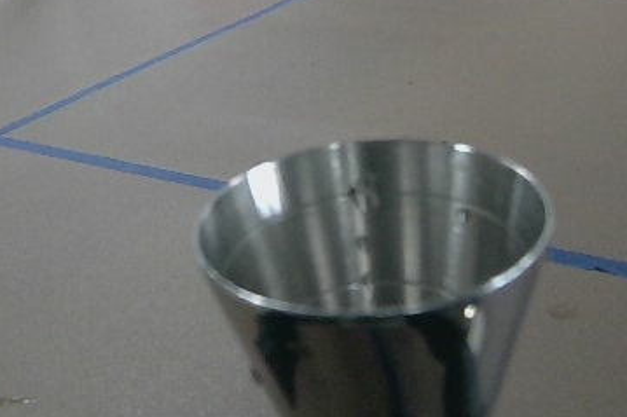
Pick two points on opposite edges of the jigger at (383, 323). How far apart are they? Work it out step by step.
True span ≈ 3.6 cm
Endpoints: (231, 323), (519, 323)
Span in the image = 519 - 231 = 288 px
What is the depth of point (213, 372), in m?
0.263
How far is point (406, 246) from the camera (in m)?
0.127
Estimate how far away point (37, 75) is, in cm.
59.9
